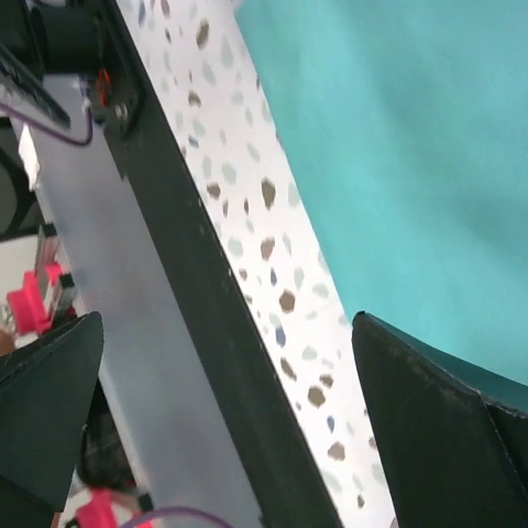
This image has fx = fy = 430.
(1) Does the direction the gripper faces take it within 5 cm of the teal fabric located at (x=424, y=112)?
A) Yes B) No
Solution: B
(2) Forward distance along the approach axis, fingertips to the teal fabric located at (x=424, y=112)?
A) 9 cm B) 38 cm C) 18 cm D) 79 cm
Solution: A
